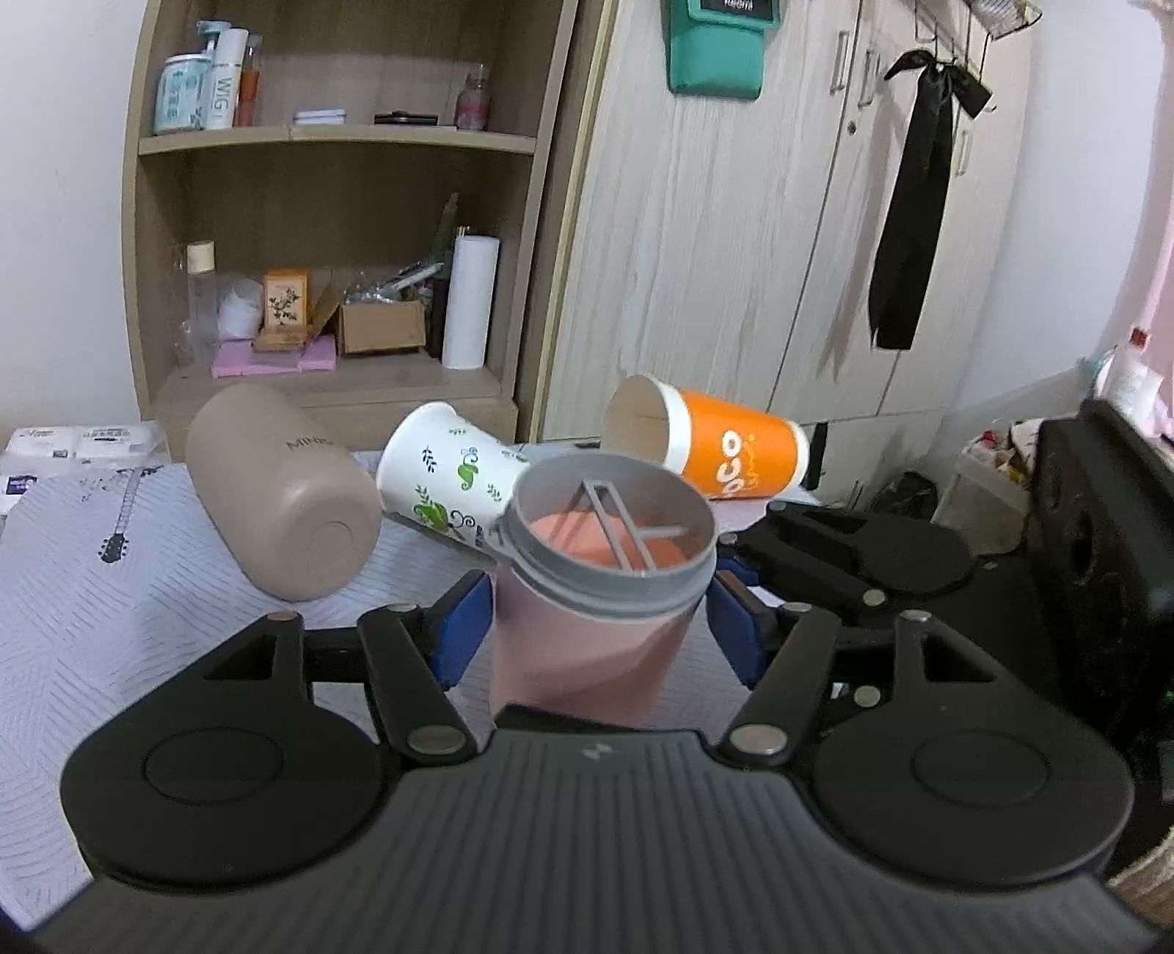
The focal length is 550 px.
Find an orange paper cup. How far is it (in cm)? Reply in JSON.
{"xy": [727, 448], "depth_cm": 34.2}
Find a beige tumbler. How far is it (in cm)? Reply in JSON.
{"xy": [283, 496], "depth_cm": 19.9}
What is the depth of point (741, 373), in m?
0.793
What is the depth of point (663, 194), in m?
0.593
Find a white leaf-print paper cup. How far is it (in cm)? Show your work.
Position in the image: (448, 470)
Edges: (420, 524), (474, 425)
Size in pixels = √((474 - 420)² + (524 - 425)²) = 113 px
Physical size ≈ 6.0 cm
Distance = focal length × physical size / size in pixels = 550 × 6.0 / 113 = 29.2 cm
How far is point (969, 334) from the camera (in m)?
1.108
